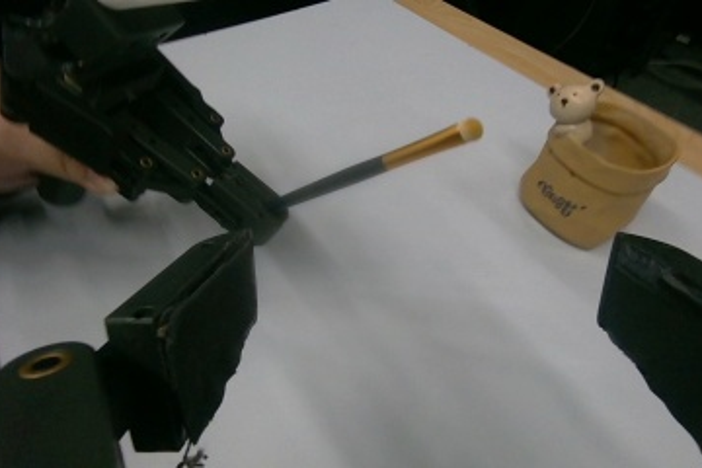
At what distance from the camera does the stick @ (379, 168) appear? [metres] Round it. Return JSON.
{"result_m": 0.18}
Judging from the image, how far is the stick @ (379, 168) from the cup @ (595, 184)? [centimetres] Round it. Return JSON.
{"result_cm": 16}
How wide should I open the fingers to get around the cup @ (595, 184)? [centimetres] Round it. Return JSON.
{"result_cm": 8}
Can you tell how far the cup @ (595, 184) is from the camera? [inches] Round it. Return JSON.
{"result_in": 10}
